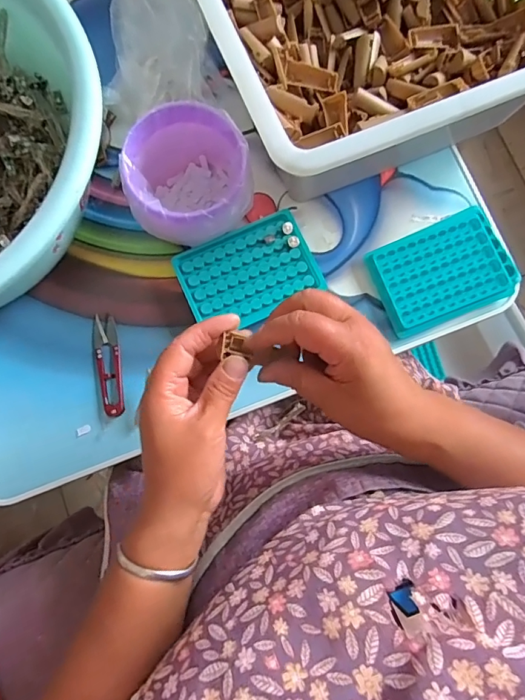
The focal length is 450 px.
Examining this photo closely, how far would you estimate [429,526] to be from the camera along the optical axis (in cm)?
23.6

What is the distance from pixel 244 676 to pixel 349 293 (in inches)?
13.66

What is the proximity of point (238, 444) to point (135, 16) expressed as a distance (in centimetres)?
43.8

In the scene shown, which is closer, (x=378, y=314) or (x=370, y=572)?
(x=370, y=572)

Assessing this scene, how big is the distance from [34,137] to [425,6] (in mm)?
396

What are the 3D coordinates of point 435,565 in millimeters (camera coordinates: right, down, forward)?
(83, 104, 216)

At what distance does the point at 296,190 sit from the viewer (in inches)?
18.70

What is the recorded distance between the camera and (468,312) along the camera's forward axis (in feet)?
1.503

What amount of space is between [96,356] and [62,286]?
83 mm

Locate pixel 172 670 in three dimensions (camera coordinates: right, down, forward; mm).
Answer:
(-45, 161, 225)

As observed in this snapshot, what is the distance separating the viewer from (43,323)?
455mm

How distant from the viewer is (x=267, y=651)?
209 mm

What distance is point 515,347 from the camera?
65.8cm

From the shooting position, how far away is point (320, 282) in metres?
0.443

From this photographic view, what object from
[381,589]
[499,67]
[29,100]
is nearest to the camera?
[381,589]

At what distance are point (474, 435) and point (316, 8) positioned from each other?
17.25 inches

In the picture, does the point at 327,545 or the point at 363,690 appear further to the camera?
the point at 327,545

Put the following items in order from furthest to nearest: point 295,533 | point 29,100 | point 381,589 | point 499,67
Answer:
point 29,100
point 499,67
point 295,533
point 381,589

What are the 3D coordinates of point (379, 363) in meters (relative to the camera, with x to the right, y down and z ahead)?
(0.076, 0.009, 0.291)

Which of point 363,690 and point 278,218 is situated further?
point 278,218

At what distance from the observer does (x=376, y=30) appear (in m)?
0.426

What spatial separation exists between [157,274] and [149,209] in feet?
0.305

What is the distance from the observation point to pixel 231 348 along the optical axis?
0.316 m
